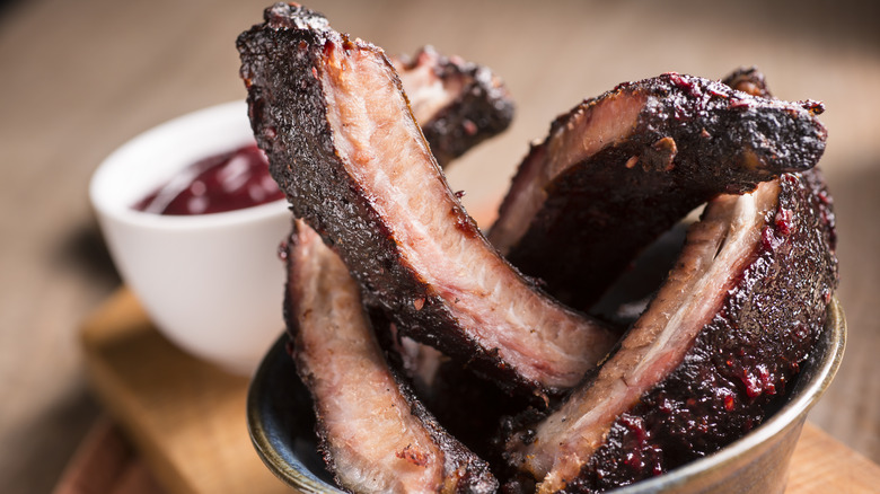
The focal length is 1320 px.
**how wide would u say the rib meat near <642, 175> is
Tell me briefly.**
Best guess: 3.6 cm.

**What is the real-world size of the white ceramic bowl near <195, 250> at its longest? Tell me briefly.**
About 8.5 cm.

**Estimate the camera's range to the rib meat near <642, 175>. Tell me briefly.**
About 31.8 cm.

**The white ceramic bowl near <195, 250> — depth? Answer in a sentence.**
It's 41.6 cm away.

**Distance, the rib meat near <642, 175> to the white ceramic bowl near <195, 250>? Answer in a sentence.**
My estimate is 16.0 cm.

